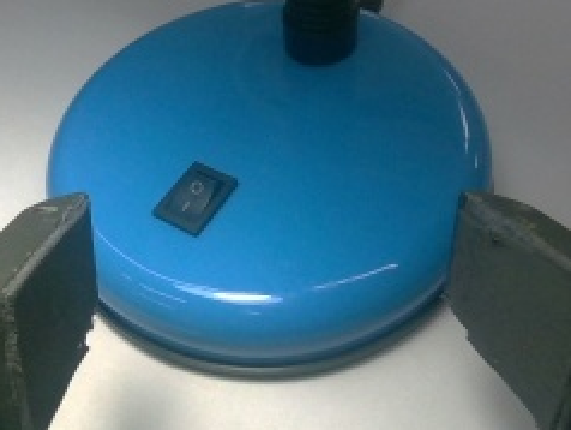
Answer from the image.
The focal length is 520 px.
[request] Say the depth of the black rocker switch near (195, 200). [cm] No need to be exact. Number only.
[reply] 15
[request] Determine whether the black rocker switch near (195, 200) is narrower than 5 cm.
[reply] yes
